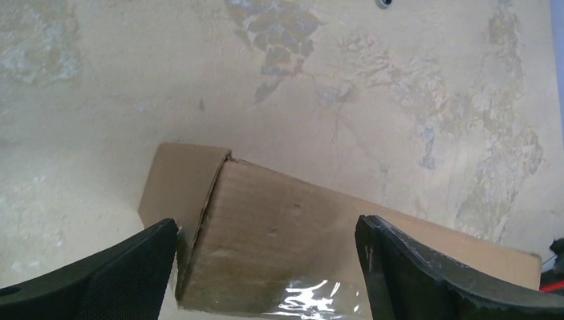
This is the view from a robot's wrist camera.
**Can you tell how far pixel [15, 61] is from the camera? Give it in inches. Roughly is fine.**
10 inches

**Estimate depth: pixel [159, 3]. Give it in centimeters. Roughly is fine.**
30 centimeters

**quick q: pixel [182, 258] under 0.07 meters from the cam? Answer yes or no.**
no

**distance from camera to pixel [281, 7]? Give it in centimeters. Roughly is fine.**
35 centimeters

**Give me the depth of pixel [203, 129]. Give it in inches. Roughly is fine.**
12 inches

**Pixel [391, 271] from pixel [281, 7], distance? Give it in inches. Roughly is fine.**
12 inches

